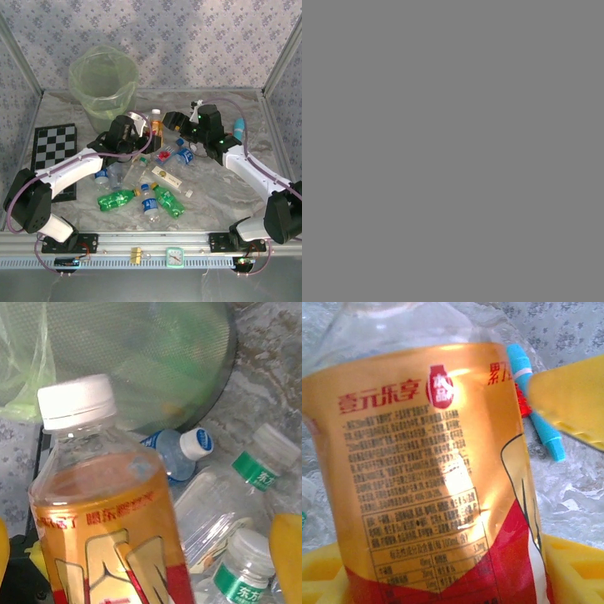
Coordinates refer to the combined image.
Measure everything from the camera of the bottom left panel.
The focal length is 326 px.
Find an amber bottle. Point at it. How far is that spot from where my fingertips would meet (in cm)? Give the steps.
Where the fingertips would meet: at (139, 531), depth ≈ 9.3 cm
Amber bottle: at (102, 533), depth ≈ 11.2 cm
Ahead = object depth − fingertip depth = 11.2 − 9.3 = 1.9 cm
Right of the fingertips ≈ -1.3 cm
Down from the fingertips ≈ 0.8 cm
Total distance = √(ahead² + right² + down²) = √(1.9² + (-1.3)² + 0.8²) = 2.4 cm
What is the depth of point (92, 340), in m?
0.268
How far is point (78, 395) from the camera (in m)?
0.130
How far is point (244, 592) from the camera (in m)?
0.254
